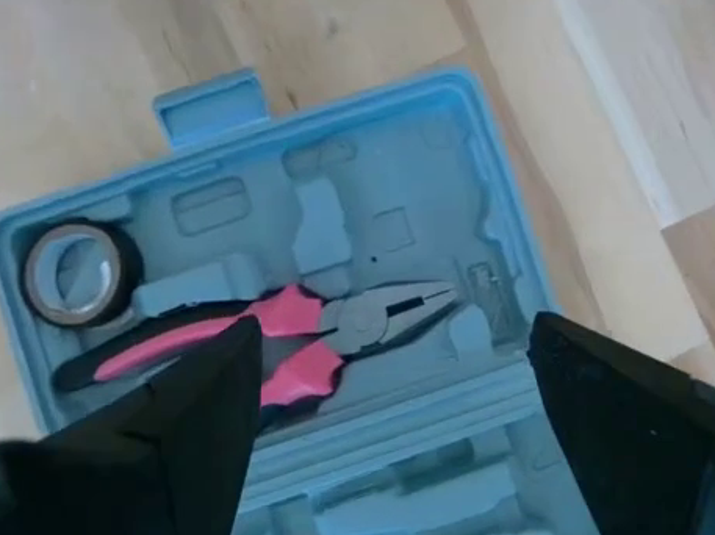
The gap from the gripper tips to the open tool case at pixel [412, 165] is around 119 mm.
